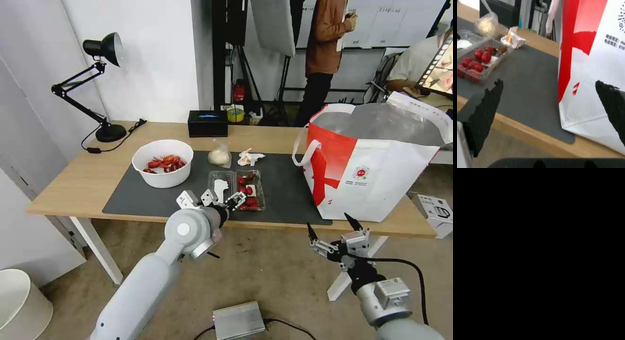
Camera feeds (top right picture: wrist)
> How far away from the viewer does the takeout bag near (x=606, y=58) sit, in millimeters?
The depth is 189 millimeters.
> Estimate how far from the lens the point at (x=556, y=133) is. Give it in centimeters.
The depth is 25.1 centimeters.
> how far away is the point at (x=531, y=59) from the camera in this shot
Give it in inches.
Roughly 18.6 inches.
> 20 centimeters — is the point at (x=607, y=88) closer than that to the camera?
yes
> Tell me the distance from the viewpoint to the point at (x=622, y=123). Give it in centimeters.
The camera is 8.7 centimeters from the point at (x=622, y=123).
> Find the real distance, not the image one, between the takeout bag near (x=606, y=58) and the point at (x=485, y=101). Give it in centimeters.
18.9 centimeters or so.
